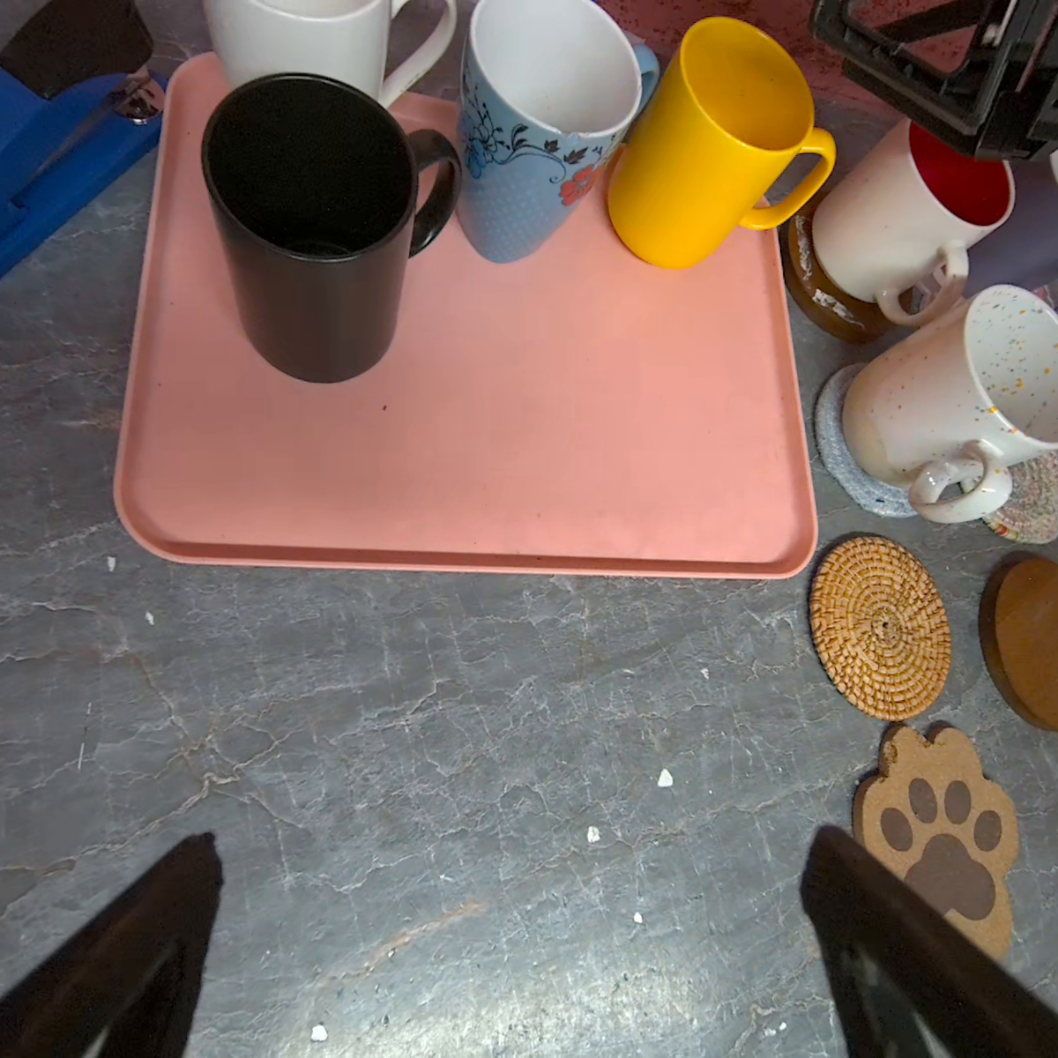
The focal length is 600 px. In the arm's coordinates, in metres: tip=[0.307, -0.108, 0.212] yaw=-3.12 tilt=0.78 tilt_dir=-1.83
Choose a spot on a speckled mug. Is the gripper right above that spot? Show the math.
Speckled mug: pixel (973, 398)
Going straight down, the gripper lands at: (392, 760)
Offset right in the picture ≈ 0.281 m
Offset up in the picture ≈ 0.167 m
Picture right, in the arm's axes = (cos(yaw), sin(yaw)) = (cos(-3.12), sin(-3.12)) = (-1.000, -0.022)
Picture up, in the arm's axes = (-sin(yaw), cos(yaw)) = (0.022, -1.000)
Move = offset right × picture right + offset up × picture up = 0.281 × (-1.000, -0.022) + 0.167 × (0.022, -1.000) = (-0.277, -0.173) m
New position = tip + move = (0.307, -0.108) + (-0.277, -0.173) = (0.030, -0.281) m
Distance to move = √((-0.277)² + (-0.173)²) = 0.327 m
Lined up (within 0.02 m)? 0.327 ≥ 0.02, so no
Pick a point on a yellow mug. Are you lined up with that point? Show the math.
Yellow mug: pixel (721, 134)
Going straight down, the gripper lands at: (392, 760)
Offset right in the picture ≈ 0.135 m
Offset up in the picture ≈ 0.275 m
Picture right, in the arm's axes = (cos(yaw), sin(yaw)) = (cos(-3.12), sin(-3.12)) = (-1.000, -0.022)
Picture up, in the arm's axes = (-sin(yaw), cos(yaw)) = (0.022, -1.000)
Move = offset right × picture right + offset up × picture up = 0.135 × (-1.000, -0.022) + 0.275 × (0.022, -1.000) = (-0.129, -0.278) m
New position = tip + move = (0.307, -0.108) + (-0.129, -0.278) = (0.178, -0.386) m
Distance to move = √((-0.129)² + (-0.278)²) = 0.306 m
Lined up (within 0.02 m)? 0.306 ≥ 0.02, so no
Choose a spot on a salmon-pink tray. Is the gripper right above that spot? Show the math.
Salmon-pink tray: pixel (568, 428)
Going straight down, the gripper lands at: (392, 760)
Offset right in the picture ≈ 0.092 m
Offset up in the picture ≈ 0.169 m
Picture right, in the arm's axes = (cos(yaw), sin(yaw)) = (cos(-3.12), sin(-3.12)) = (-1.000, -0.022)
Picture up, in the arm's axes = (-sin(yaw), cos(yaw)) = (0.022, -1.000)
Move = offset right × picture right + offset up × picture up = 0.092 × (-1.000, -0.022) + 0.169 × (0.022, -1.000) = (-0.088, -0.171) m
New position = tip + move = (0.307, -0.108) + (-0.088, -0.171) = (0.219, -0.279) m
Distance to move = √((-0.088)² + (-0.171)²) = 0.192 m
Lined up (within 0.02 m)? 0.192 ≥ 0.02, so no
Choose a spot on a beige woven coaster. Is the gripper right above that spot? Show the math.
Beige woven coaster: pixel (880, 619)
Going straight down, the gripper lands at: (392, 760)
Offset right in the picture ≈ 0.300 m
Offset up in the picture ≈ 0.072 m
Picture right, in the arm's axes = (cos(yaw), sin(yaw)) = (cos(-3.12), sin(-3.12)) = (-1.000, -0.022)
Picture up, in the arm's axes = (-sin(yaw), cos(yaw)) = (0.022, -1.000)
Move = offset right × picture right + offset up × picture up = 0.300 × (-1.000, -0.022) + 0.072 × (0.022, -1.000) = (-0.298, -0.079) m
New position = tip + move = (0.307, -0.108) + (-0.298, -0.079) = (0.009, -0.187) m
Distance to move = √((-0.298)² + (-0.079)²) = 0.308 m
Lined up (within 0.02 m)? 0.308 ≥ 0.02, so no
